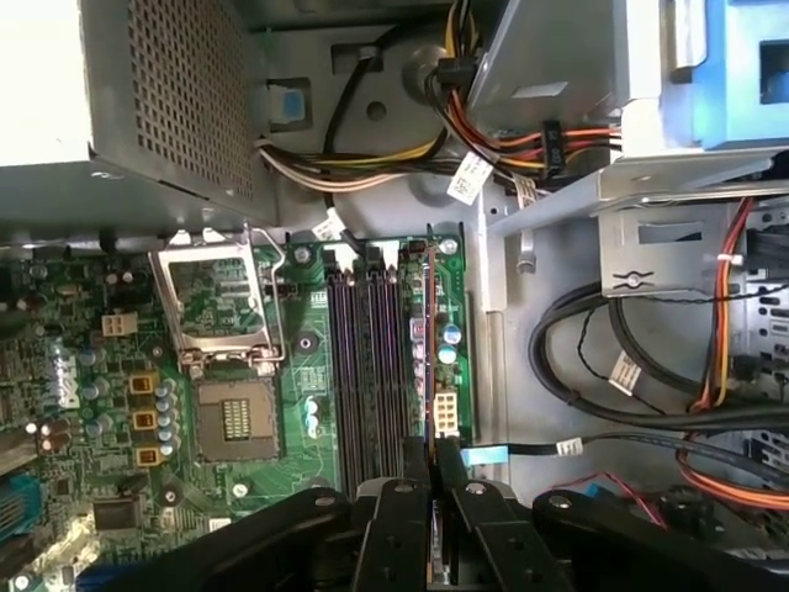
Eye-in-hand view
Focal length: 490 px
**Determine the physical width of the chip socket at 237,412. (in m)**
0.039

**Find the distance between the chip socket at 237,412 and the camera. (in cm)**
24.4

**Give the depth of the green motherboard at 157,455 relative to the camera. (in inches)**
9.5

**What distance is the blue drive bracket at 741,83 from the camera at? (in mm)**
85

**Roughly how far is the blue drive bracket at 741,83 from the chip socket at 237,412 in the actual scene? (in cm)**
23.2

